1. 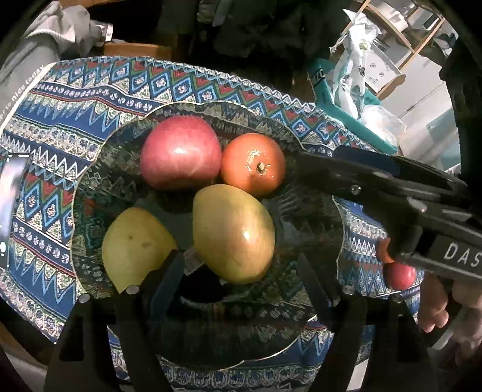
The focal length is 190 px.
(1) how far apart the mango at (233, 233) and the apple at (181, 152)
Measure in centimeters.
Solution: 7.1 cm
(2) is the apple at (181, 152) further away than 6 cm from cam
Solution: Yes
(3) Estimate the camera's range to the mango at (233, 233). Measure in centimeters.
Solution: 12.3 cm
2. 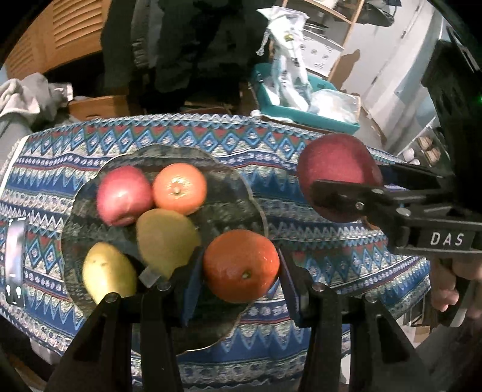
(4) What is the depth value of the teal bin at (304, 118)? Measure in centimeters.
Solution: 44.0 cm
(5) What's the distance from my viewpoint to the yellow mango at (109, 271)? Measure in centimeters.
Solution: 13.4 cm
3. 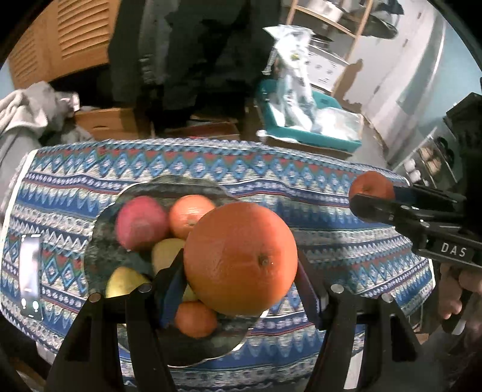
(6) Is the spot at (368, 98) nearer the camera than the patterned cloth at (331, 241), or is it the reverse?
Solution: The patterned cloth at (331, 241)
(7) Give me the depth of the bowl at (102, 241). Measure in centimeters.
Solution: 22.1 cm
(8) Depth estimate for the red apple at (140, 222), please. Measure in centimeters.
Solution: 19.0 cm
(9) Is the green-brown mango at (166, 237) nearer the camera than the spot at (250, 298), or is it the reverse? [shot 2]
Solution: The spot at (250, 298)
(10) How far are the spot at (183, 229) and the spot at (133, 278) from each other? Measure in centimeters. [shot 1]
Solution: 8.1 cm
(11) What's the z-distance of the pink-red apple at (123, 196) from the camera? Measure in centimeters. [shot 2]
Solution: 16.6 cm
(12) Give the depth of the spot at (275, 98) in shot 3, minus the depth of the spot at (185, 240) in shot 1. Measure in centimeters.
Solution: 32.7 cm
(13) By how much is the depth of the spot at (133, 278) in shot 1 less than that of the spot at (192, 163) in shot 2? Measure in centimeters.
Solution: 12.2 cm
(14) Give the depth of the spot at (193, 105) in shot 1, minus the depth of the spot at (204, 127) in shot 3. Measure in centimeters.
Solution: -52.9 cm
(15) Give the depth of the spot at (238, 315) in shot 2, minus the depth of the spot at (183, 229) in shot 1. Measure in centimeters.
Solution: -3.2 cm
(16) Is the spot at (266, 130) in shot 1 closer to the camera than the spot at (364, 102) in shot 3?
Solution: Yes
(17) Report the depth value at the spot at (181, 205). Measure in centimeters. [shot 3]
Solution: 21.7 cm
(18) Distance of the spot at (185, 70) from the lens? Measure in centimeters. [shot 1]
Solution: 20.9 cm
